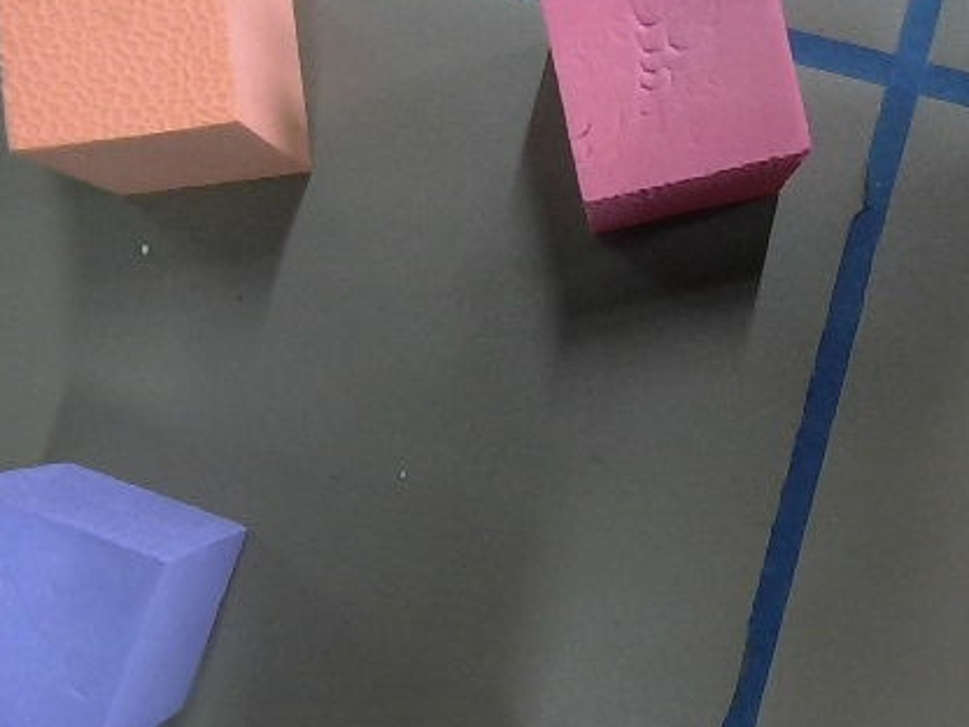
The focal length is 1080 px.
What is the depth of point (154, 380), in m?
0.334
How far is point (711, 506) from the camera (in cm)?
33.1
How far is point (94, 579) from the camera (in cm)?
27.6
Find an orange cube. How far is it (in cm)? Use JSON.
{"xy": [140, 10], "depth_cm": 27.4}
